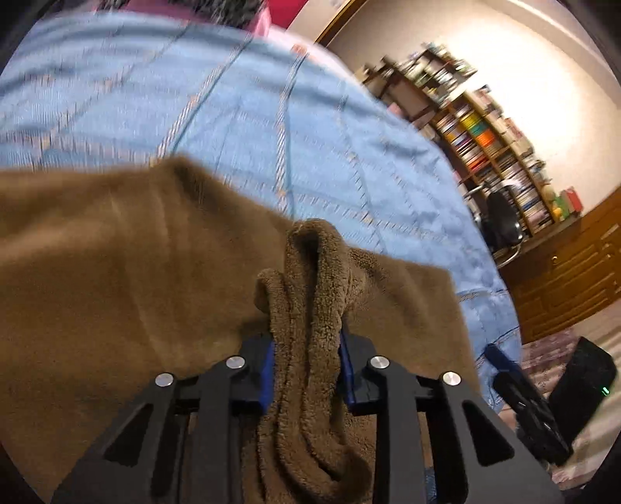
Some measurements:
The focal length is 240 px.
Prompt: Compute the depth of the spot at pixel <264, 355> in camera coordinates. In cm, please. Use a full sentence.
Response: The estimated depth of the spot at pixel <264, 355> from the camera is 8.2 cm.

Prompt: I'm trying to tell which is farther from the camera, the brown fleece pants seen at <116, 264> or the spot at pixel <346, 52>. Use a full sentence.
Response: Comparing the brown fleece pants seen at <116, 264> with the spot at pixel <346, 52>, the object at greater depth is the spot at pixel <346, 52>.

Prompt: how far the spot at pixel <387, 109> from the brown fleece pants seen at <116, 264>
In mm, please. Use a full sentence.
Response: Measured point to point, the spot at pixel <387, 109> and the brown fleece pants seen at <116, 264> are 779 mm apart.

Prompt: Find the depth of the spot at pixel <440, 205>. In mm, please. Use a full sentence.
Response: The distance between the lens and the spot at pixel <440, 205> is 537 mm.

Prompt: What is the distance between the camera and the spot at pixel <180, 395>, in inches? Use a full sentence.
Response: Relative to the camera, the spot at pixel <180, 395> sits at a depth of 2.4 in.

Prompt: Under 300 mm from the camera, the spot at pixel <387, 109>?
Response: no

